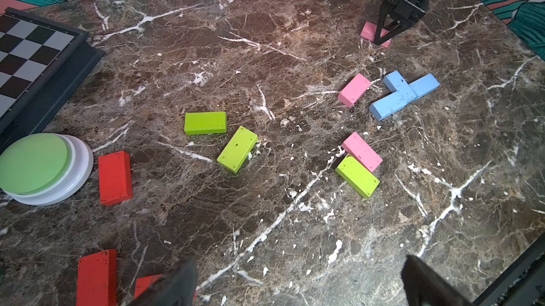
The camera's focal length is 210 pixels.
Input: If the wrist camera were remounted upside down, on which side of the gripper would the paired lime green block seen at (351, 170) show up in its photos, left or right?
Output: left
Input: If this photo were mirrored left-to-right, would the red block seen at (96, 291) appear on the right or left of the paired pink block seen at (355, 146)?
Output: right
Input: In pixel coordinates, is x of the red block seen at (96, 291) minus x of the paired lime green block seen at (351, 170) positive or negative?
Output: negative
